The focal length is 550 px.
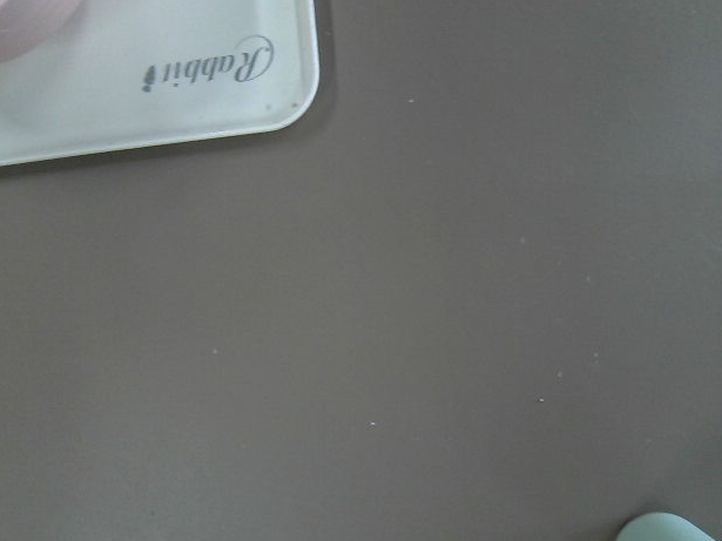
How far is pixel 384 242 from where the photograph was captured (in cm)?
35.0

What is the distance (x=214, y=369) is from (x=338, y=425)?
0.298 feet

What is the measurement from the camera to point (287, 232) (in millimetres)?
356

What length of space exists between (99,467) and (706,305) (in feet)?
1.349

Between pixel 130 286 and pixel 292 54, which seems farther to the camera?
pixel 130 286

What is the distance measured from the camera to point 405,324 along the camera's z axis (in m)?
0.351

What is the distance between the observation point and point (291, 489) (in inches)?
14.32

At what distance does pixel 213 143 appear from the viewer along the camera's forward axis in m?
0.358

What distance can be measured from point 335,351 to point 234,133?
0.154 metres

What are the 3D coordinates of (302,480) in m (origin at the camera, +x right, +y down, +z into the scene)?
(-0.039, 0.140, 0.363)

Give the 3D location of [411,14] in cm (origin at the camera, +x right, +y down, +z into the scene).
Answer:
(3.2, -16.0, 34.2)

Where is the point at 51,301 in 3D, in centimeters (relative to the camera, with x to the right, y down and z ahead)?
(-21.1, 2.1, 37.3)

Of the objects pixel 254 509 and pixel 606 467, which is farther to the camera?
pixel 254 509

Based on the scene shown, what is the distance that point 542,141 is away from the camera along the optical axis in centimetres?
33.8

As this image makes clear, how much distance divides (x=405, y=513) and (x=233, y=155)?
0.260 m

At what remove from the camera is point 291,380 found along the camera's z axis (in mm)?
360

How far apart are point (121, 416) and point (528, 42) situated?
360mm

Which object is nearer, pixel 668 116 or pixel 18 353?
pixel 668 116

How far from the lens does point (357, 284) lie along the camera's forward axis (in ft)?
1.158

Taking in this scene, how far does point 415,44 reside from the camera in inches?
13.48

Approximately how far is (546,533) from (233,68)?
14.18 inches
